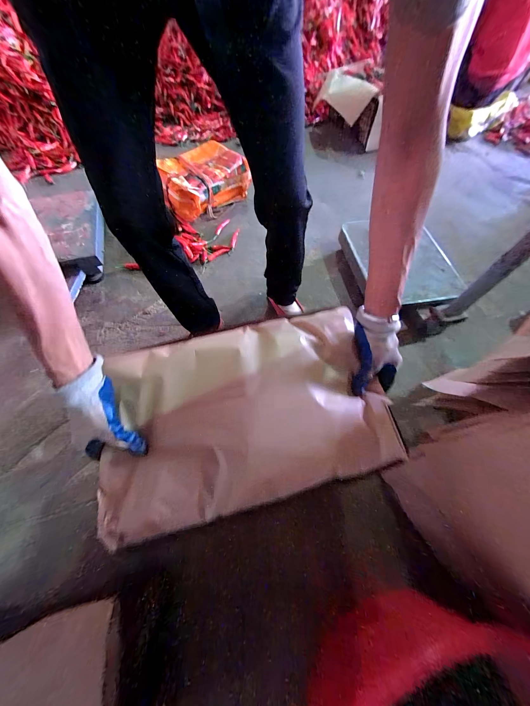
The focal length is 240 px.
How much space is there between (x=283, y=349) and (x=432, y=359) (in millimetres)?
610

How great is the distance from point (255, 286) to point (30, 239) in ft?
2.213

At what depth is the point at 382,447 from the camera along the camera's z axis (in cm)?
37.4

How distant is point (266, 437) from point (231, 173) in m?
1.140

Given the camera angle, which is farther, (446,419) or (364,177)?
(364,177)

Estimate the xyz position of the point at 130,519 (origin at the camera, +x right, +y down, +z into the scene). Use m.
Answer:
(-0.173, 0.214, 0.308)

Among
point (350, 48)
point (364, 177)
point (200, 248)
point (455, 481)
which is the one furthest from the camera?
point (350, 48)

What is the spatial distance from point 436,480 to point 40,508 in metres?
0.873

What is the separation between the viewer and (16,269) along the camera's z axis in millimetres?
254

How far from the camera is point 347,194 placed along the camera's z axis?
1281 mm

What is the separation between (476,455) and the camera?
412 millimetres

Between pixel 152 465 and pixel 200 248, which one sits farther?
pixel 200 248

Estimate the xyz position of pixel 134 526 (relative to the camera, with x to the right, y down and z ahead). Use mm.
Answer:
(-166, 221, 304)

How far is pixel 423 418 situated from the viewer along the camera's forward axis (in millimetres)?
525

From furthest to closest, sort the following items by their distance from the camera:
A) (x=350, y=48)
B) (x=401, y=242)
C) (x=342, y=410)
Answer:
(x=350, y=48), (x=342, y=410), (x=401, y=242)

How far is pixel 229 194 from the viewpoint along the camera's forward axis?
3.541 feet

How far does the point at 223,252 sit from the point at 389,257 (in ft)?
2.507

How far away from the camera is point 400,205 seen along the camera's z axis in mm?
296

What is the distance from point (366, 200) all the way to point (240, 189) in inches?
25.92

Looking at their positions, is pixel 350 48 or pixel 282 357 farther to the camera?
pixel 350 48

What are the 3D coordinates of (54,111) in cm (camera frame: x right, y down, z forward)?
(-112.3, -128.9, 127.8)

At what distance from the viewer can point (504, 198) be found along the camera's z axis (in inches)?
49.19

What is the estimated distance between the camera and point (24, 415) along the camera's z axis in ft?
2.200
